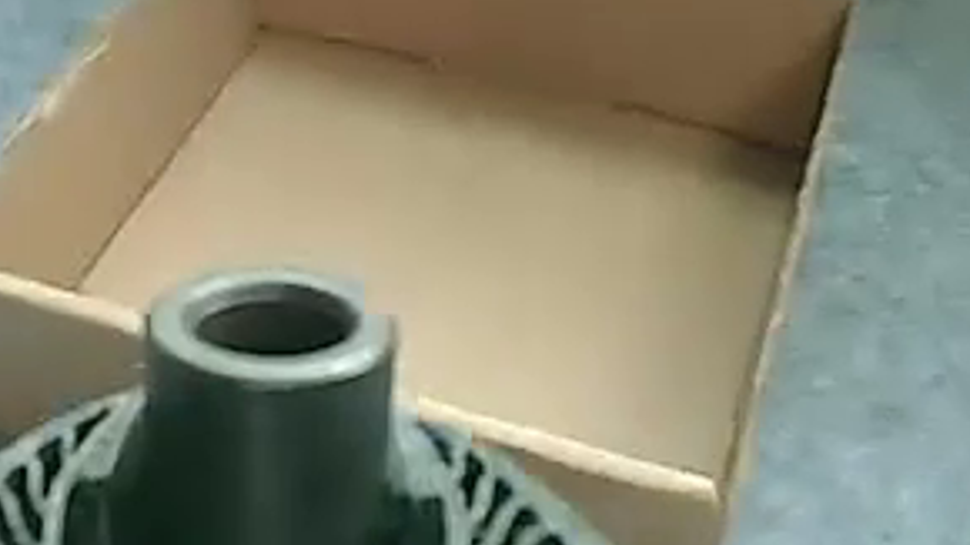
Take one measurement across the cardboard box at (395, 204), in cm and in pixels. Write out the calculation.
Real span ≈ 17.1 cm
Endpoints: (28, 115), (782, 299)
Span in pixels = √((782 − 28)² + (299 − 115)²) = 776 px
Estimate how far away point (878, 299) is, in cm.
34.0
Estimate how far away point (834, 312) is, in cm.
33.7
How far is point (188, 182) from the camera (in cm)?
37.1
